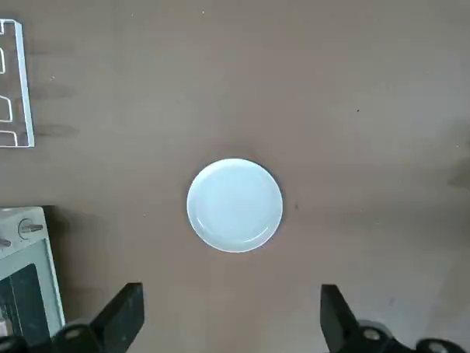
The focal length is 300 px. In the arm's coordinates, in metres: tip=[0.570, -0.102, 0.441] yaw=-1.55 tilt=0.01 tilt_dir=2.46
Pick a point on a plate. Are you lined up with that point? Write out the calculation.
Plate: pixel (234, 200)
Spot straight below the gripper: (251, 187)
Error right in the picture ≈ -0.033 m
Error up in the picture ≈ -0.025 m
Picture right, in the arm's axes = (cos(yaw), sin(yaw)) = (cos(-1.55), sin(-1.55)) = (0.021, -1.000)
Picture up, in the arm's axes = (-sin(yaw), cos(yaw)) = (1.000, 0.021)
Move = error right × picture right + error up × picture up = -0.033 × (0.021, -1.000) + (-0.025) × (1.000, 0.021) = (-0.026, 0.032) m
New position = tip + move = (0.570, -0.102) + (-0.026, 0.032) = (0.544, -0.070) m
Distance to move = √((-0.026)² + 0.032²) = 0.041 m
Lined up (within 0.02 m)? 0.041 ≥ 0.02, so no
